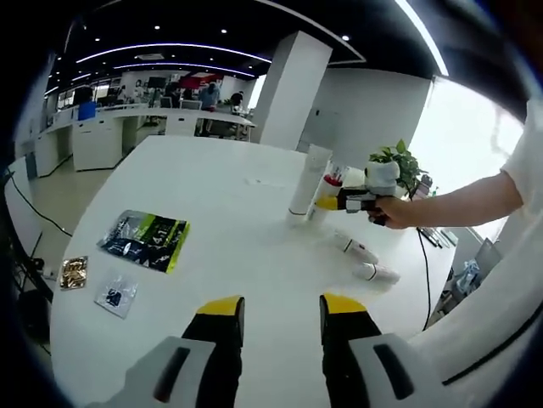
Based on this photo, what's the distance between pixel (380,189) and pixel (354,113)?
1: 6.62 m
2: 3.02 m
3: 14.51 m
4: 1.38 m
2
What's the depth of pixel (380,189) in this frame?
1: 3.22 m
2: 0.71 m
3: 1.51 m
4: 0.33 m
4
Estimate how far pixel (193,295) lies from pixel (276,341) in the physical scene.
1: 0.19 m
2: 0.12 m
2
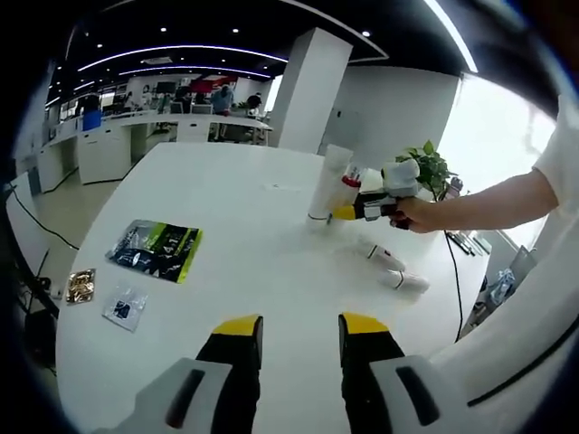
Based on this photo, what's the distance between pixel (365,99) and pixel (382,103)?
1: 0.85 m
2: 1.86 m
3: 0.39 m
3
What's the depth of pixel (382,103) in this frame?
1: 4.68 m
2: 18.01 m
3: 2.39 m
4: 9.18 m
3
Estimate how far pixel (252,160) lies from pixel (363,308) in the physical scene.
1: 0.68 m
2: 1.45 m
1
